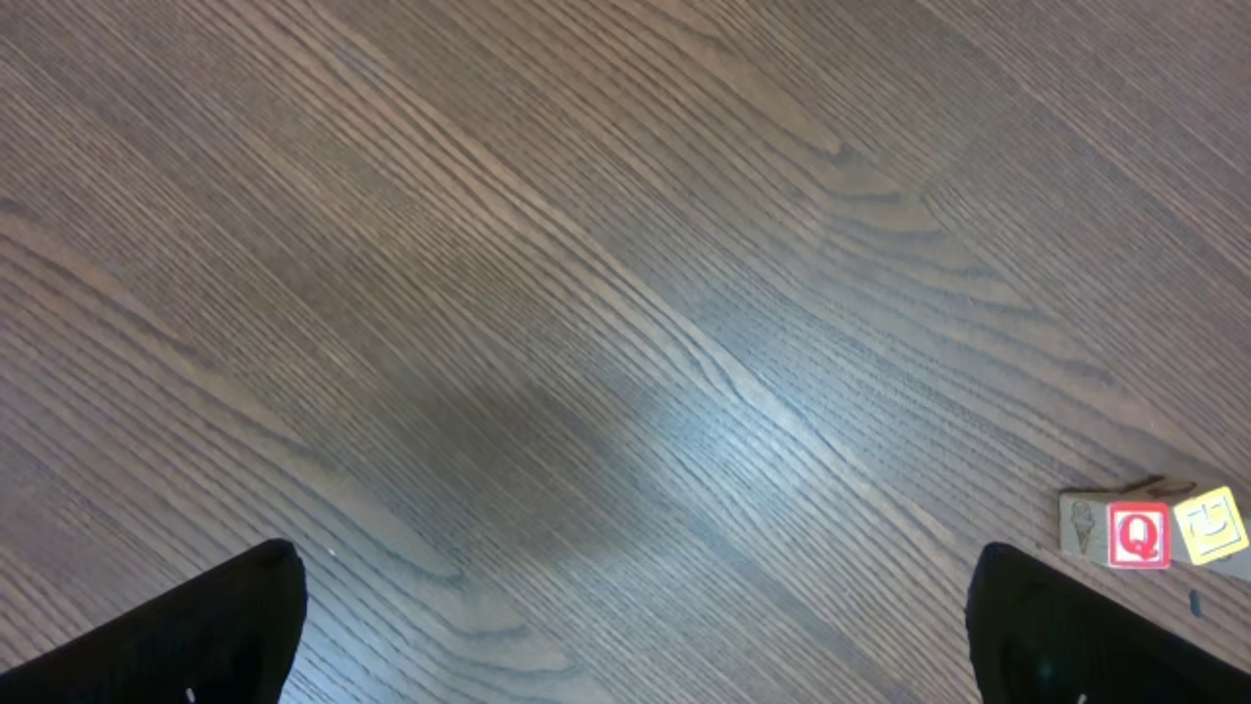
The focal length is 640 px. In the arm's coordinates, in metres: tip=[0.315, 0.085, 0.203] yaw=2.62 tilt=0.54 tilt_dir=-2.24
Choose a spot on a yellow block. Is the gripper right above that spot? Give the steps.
Yellow block: pixel (1208, 519)
Spot straight below the gripper: (586, 459)
Offset right in the picture ~ 0.290 m
Offset up in the picture ~ -0.025 m
Picture right, in the arm's axes = (cos(yaw), sin(yaw)) = (cos(2.62), sin(2.62)) = (-0.867, 0.498)
Picture up, in the arm's axes = (-sin(yaw), cos(yaw)) = (-0.498, -0.867)
Move = offset right * picture right + offset up * picture up = 0.290 * (-0.867, 0.498) + (-0.025) * (-0.498, -0.867) = (-0.239, 0.166) m
Goal = tip + move = (0.315, 0.085) + (-0.239, 0.166) = (0.076, 0.251) m
Length of the move = sqrt((-0.239)**2 + 0.166**2) = 0.291 m
Lined up (within 0.02 m)? 0.291 >= 0.02, so no
